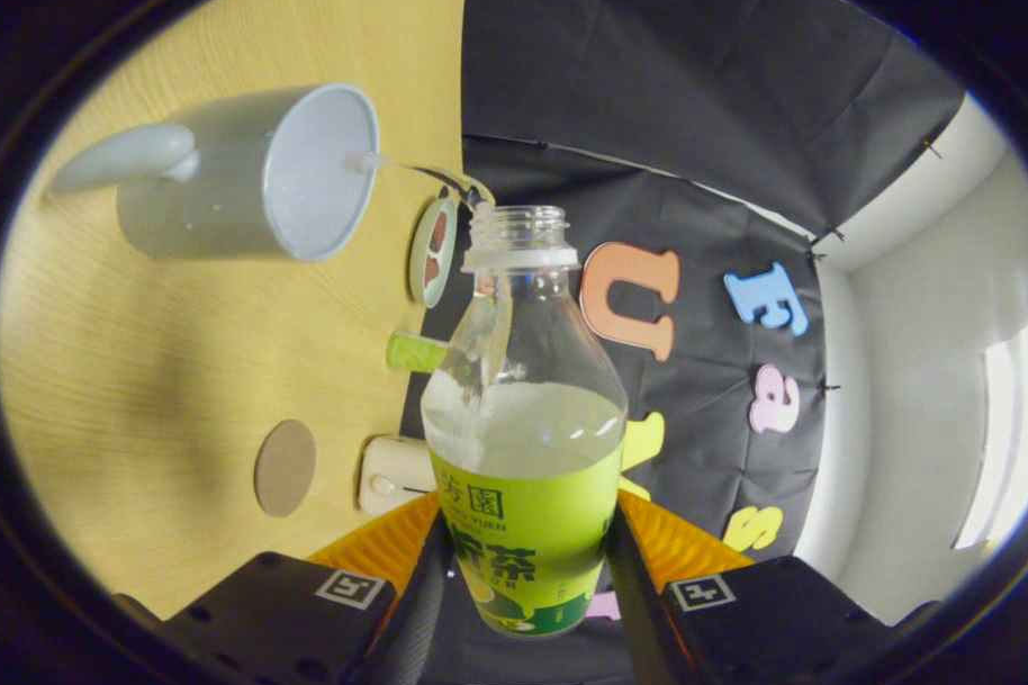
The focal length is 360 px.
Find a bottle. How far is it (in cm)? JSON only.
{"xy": [525, 430], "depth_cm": 9.1}
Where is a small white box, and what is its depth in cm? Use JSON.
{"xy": [393, 476], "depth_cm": 46.3}
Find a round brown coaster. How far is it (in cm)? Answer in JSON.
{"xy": [285, 467], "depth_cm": 28.9}
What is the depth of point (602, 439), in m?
0.095
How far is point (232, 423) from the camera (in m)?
0.191
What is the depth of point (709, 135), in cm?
77.0
